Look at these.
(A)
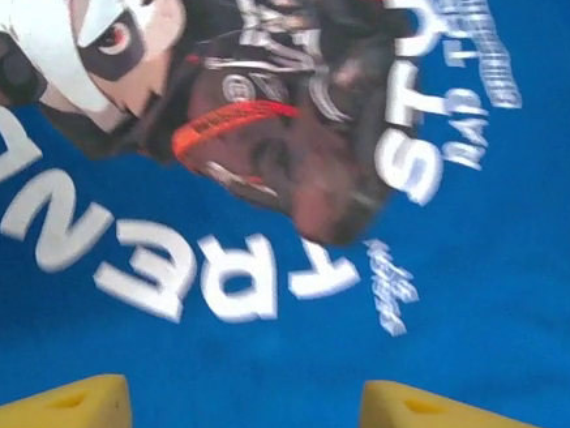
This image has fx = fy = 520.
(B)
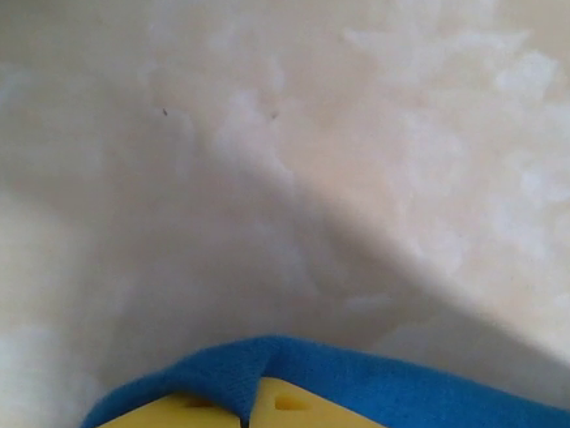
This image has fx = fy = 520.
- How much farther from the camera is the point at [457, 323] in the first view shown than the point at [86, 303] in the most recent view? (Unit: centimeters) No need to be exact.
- 9 cm.
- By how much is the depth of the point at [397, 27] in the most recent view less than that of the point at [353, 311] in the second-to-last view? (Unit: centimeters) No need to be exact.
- 5 cm.
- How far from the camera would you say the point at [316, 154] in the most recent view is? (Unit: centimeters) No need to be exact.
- Approximately 15 cm.
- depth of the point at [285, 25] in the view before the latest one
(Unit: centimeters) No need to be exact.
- Approximately 21 cm.
